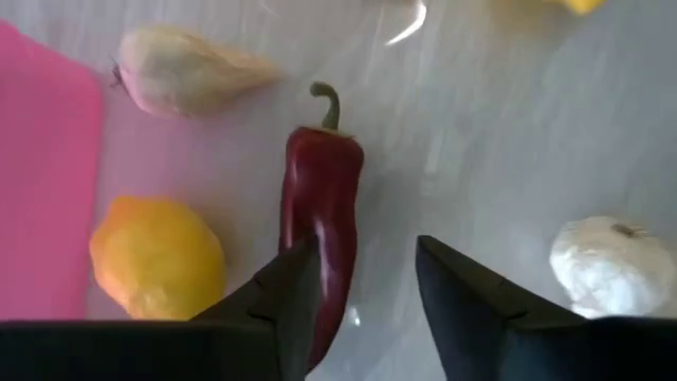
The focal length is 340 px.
If a vertical line is drawn on the image halfway between the lemon and the dark red chili at (x=321, y=212), is the lemon to its right or left? Answer: left
If a tool sweeps the garlic bulb rightward in the camera image, does the garlic bulb get closer to the dark red chili at (x=321, y=212)? Answer: yes
Viewing this photo on a small screen that starts at the top and scrolls down, which of the garlic bulb or the dark red chili at (x=321, y=212) comes into view last? Answer: the dark red chili
A curtain is raised over the photo from its bottom edge. Which of the garlic bulb or the dark red chili at (x=321, y=212) gets covered first? Answer: the dark red chili
